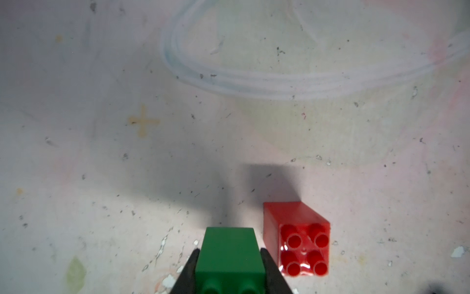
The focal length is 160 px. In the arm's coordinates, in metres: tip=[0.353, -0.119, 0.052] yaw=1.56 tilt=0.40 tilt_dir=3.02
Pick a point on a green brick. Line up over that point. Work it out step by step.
Green brick: at (230, 254)
Spot straight below the gripper: (229, 250)
Offset right in the image ~ 0.000 m
Offset up in the image ~ 0.008 m, after correcting for the viewing angle (in raw pixels, the point is below the landing spot)
Image right, in the arm's axes = (cos(yaw), sin(yaw)) = (cos(1.56), sin(1.56)) = (0.011, 1.000)
Image up, in the arm's axes = (-sin(yaw), cos(yaw)) = (-1.000, 0.011)
Move = offset right * image right + offset up * image up = 0.000 * (0.011, 1.000) + 0.008 * (-1.000, 0.011) = (-0.008, 0.000) m
New position = tip + move = (0.353, -0.119) + (-0.008, 0.000) = (0.345, -0.119) m
Length of the move = sqrt((-0.008)**2 + 0.000**2) = 0.008 m
Lined up already (within 0.02 m)? 0.008 < 0.02, so yes
